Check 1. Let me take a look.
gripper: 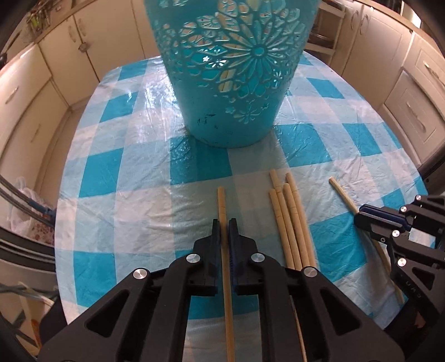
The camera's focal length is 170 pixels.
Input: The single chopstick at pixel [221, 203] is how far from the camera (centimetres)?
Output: 13.8
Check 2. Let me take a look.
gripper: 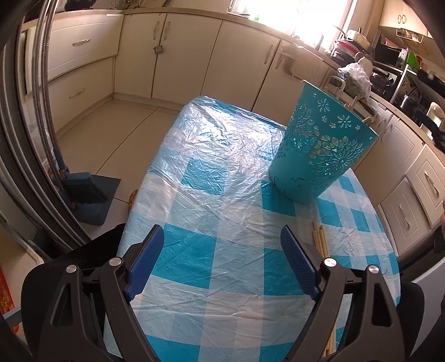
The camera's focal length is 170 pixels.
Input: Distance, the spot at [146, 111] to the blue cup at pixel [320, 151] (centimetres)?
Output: 121.2
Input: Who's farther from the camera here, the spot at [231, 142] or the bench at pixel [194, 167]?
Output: spot at [231, 142]
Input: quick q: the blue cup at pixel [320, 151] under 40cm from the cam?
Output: Yes.
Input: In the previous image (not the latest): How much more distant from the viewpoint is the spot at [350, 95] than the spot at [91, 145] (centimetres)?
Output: 4.5
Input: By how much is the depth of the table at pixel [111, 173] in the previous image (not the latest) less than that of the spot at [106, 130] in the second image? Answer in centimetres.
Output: 70.4
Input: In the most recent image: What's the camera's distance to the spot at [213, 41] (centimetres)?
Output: 78.8
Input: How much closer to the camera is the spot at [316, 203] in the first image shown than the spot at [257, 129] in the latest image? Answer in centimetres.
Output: 23.3
